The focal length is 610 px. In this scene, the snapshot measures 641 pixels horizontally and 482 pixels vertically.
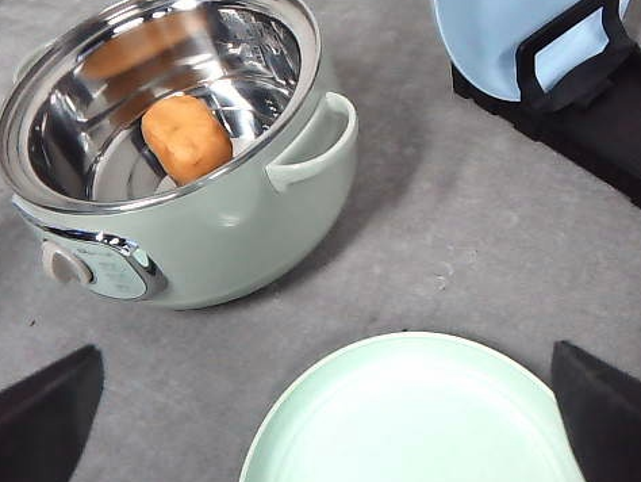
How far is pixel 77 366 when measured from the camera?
0.10 m

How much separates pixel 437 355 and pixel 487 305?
0.06 metres

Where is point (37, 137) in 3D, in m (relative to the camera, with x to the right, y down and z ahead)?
(-0.207, -0.076, 0.448)

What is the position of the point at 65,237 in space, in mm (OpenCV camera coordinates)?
(-158, -2, 383)

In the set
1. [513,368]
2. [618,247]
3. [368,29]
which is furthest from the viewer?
[368,29]

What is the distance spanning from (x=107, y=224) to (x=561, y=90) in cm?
35.7

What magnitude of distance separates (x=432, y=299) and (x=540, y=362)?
0.08 m

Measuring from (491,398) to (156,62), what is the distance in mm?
368

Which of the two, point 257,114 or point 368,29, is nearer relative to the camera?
point 257,114

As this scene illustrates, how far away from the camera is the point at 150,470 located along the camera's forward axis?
405 millimetres

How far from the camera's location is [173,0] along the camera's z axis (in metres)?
0.48

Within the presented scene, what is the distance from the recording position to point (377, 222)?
0.48 meters

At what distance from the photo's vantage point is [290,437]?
0.38m

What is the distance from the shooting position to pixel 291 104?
383 mm

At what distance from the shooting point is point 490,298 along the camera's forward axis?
41.9cm

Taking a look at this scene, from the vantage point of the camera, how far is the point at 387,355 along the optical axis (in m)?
0.39

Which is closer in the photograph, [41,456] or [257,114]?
[41,456]

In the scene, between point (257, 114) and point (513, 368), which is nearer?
point (513, 368)

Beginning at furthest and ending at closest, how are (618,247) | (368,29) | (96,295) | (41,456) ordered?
(368,29), (96,295), (618,247), (41,456)

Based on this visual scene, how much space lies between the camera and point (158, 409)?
428 millimetres

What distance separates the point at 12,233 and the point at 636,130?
1.761 feet

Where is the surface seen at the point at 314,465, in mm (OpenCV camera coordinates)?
(-4, 134, 373)

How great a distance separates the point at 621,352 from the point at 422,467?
0.464ft
